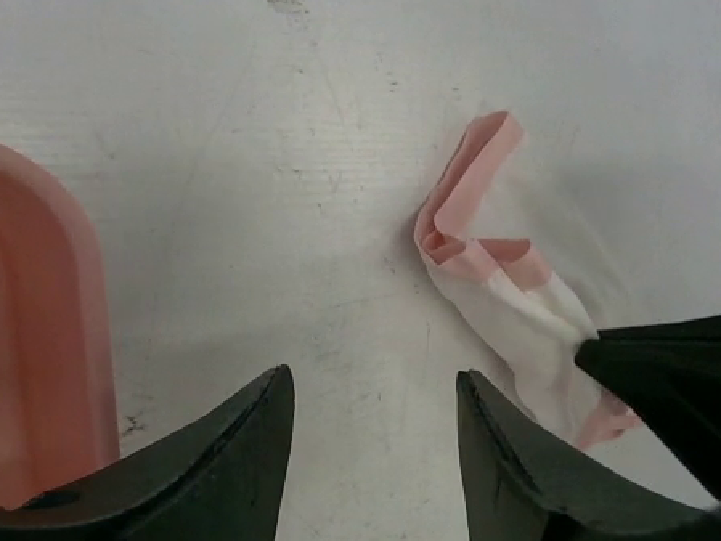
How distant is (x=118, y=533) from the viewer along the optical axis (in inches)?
2.29

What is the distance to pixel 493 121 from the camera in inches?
12.53

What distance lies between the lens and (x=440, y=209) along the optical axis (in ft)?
0.982

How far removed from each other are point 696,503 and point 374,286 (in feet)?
1.192

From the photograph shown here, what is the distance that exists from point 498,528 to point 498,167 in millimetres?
258

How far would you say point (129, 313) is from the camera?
0.738ft

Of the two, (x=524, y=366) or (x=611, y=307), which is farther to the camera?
(x=611, y=307)

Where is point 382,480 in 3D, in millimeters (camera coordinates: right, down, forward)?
(11, 99, 292)

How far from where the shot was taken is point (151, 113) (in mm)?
227

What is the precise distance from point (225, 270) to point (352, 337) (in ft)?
0.216

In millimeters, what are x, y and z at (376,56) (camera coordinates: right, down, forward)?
(7, -92, 279)

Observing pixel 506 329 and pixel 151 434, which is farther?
pixel 506 329

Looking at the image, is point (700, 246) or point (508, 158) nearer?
point (508, 158)

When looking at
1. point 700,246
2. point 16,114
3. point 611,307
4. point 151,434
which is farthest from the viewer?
point 700,246

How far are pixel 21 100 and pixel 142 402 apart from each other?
0.106 meters

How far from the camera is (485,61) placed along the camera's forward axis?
0.316 metres

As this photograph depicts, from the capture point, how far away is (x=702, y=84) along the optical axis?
43.6 cm

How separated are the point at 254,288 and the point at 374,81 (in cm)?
10.5

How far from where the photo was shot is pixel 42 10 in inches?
8.13

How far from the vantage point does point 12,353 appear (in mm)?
202

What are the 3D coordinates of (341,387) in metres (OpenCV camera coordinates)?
(-0.008, 0.052, 0.277)

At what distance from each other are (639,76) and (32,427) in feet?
1.243

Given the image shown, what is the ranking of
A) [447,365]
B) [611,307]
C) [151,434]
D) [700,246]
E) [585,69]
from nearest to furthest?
[151,434]
[447,365]
[585,69]
[611,307]
[700,246]
